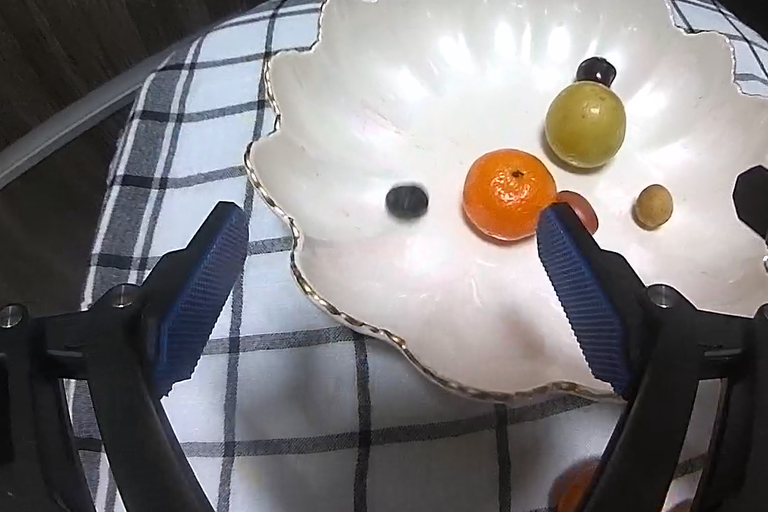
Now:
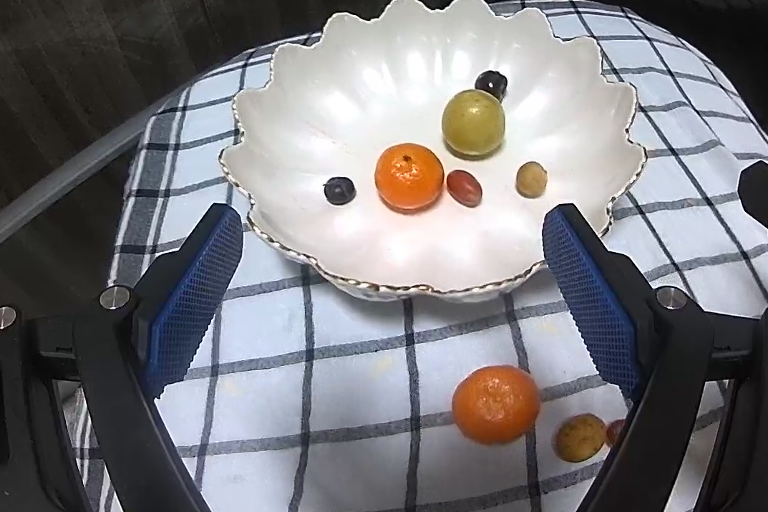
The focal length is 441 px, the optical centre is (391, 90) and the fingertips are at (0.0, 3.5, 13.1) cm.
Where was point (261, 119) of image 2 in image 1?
[304, 95]
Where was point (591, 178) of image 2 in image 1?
[725, 212]
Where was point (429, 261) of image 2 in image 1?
[530, 316]
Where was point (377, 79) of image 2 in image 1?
[455, 51]
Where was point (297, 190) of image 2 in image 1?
[349, 200]
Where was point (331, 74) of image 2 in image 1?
[397, 40]
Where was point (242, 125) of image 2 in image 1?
[274, 99]
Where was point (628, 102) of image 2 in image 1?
out of view
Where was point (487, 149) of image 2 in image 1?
[600, 161]
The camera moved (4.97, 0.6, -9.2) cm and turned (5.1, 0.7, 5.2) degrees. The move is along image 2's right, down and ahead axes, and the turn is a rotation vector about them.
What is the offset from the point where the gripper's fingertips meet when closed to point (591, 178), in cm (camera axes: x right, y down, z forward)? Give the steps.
Same point in image 1: (725, 212)
Lens distortion: too large to triangulate
Depth: about 27.3 cm
Right of the camera: about 13.5 cm
Down from the camera: about 6.0 cm
Offset = (right, down, depth) - fingertips = (13.5, 6.0, 27.3) - (0.0, 3.5, 13.1) = (13.5, 2.5, 14.2) cm
If I closed now, would that point be between the fingertips? no
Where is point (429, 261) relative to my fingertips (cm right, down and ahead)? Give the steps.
Same point in image 1: (530, 316)
Lens distortion: too large to triangulate
Depth: about 26.2 cm
Right of the camera: about 2.4 cm
Down from the camera: about 10.7 cm
Offset = (right, down, depth) - fingertips = (2.4, 10.7, 26.2) - (0.0, 3.5, 13.1) = (2.4, 7.2, 13.1) cm
If I closed now, would that point be between the fingertips? no
